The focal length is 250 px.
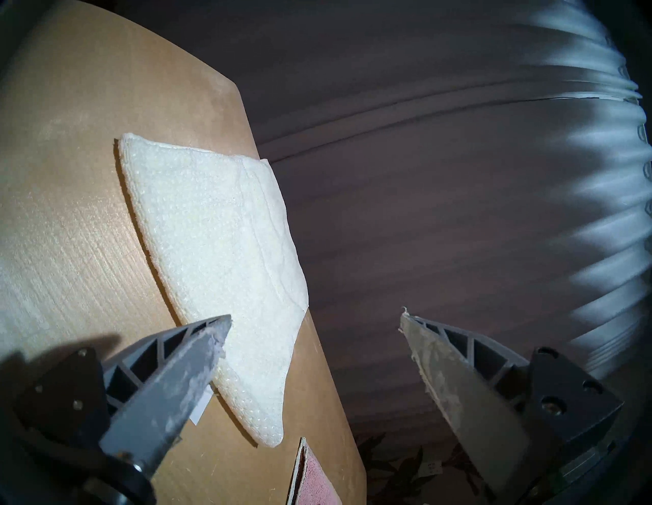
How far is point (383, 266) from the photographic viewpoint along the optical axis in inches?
41.95

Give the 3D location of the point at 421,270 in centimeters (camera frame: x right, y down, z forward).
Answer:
(43.4, 8.6, 105.3)

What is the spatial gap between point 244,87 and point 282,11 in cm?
33.7

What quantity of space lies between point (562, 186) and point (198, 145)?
53.53 inches

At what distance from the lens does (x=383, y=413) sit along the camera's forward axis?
1.30m

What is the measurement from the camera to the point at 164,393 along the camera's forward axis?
0.212ft

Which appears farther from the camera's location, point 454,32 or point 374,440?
point 374,440

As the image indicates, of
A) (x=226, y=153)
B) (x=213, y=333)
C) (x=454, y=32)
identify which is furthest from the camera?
(x=454, y=32)

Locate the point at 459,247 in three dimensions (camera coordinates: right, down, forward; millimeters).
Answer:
(583, -16, 1010)

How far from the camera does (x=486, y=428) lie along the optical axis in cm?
5.7

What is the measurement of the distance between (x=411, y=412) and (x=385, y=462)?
0.30 metres

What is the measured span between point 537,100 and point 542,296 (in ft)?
2.92

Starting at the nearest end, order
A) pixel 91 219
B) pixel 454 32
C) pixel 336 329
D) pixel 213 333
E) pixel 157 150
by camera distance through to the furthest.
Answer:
pixel 213 333 → pixel 91 219 → pixel 157 150 → pixel 454 32 → pixel 336 329

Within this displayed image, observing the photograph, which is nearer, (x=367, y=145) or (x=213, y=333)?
(x=213, y=333)

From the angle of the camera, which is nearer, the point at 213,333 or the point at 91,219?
the point at 213,333

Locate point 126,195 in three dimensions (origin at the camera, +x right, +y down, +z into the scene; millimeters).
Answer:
(-146, -42, 168)

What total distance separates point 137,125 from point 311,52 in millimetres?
925

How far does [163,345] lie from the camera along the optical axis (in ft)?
0.25

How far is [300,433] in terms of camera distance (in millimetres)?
359

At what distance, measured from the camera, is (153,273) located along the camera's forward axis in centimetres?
18.0

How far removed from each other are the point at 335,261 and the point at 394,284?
279 millimetres

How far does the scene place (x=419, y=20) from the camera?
768 millimetres

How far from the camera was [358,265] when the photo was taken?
1.08m
